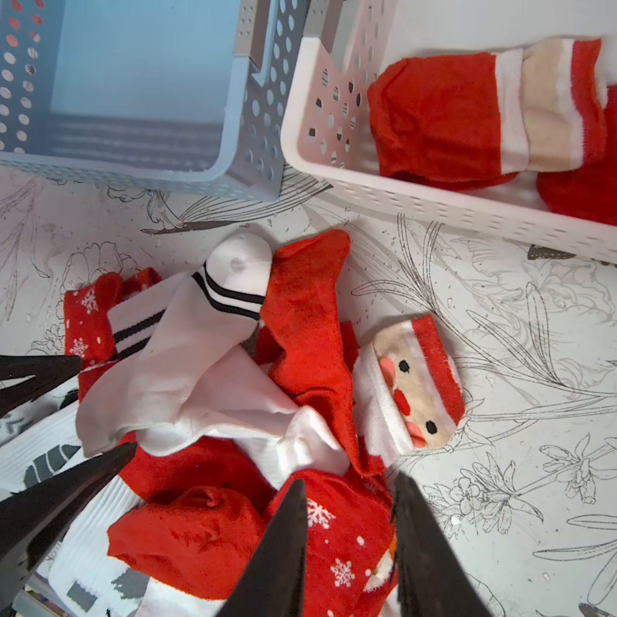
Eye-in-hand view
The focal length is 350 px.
1. How far must the jaws travel forward to reach the level of the plain red soft fabric sock @ (189, 543)? Answer in mm. A rough figure will do. Reply in plain English.
I'd say 61 mm.
2. Check: the plain red soft fabric sock @ (189, 543) lies to the left of the end effector?
yep
3. From what the wrist cam shows, up or down to be dead-on the plain red soft fabric sock @ (189, 543)? Reply in plain English.
Camera frame says down.
